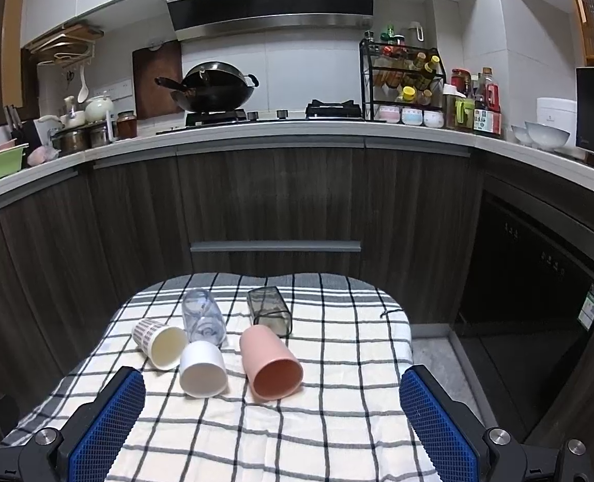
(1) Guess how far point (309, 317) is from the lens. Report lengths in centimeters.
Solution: Its depth is about 58.1 centimeters.
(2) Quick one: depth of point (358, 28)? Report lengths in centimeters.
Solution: Estimated at 122.9 centimeters.
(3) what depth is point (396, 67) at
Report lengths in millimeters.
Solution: Looks like 1147 millimeters.
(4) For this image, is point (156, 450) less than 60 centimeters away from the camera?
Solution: yes
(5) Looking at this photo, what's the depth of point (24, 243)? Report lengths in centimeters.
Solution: Maybe 66.9 centimeters.
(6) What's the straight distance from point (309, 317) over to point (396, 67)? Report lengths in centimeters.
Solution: They're about 111.6 centimeters apart.
